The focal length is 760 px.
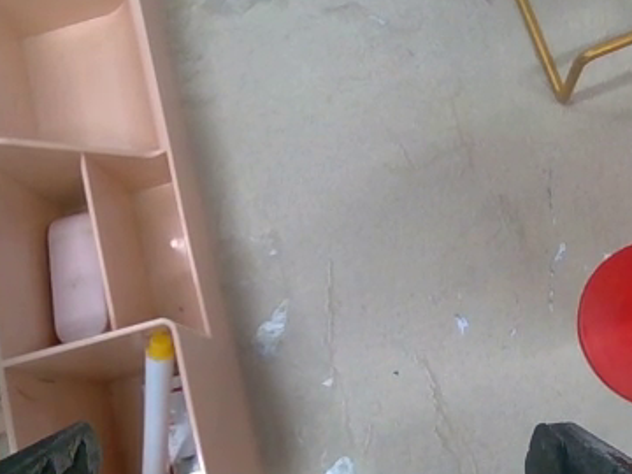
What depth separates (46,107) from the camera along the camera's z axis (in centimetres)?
35.1

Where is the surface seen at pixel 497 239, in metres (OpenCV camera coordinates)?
(0.082, 0.002, 0.335)

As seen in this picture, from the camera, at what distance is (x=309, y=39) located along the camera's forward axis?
372 mm

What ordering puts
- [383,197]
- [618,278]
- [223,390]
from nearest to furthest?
[223,390], [618,278], [383,197]

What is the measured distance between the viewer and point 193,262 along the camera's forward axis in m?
0.31

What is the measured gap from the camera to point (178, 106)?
0.36 metres

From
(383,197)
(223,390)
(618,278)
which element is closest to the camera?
(223,390)

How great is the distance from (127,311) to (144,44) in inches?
4.52

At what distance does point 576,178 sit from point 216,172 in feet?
0.54

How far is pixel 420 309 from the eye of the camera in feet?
1.09

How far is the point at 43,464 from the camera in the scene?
0.405ft

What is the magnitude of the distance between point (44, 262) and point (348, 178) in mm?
136

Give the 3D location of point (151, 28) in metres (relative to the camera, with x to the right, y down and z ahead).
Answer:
(-0.072, -0.091, 0.351)

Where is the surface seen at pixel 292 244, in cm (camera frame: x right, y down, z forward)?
(-1.0, 0.4, 34.7)

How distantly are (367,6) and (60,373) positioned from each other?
8.63 inches

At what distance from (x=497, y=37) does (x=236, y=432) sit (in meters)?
0.22

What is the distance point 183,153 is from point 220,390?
11.2 cm

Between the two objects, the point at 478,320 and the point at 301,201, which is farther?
the point at 301,201

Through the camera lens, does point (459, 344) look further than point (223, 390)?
Yes

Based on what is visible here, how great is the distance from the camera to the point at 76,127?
34.7 centimetres

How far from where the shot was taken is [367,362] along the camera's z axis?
0.33 metres

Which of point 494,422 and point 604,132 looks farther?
point 604,132

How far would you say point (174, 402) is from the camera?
0.992 ft
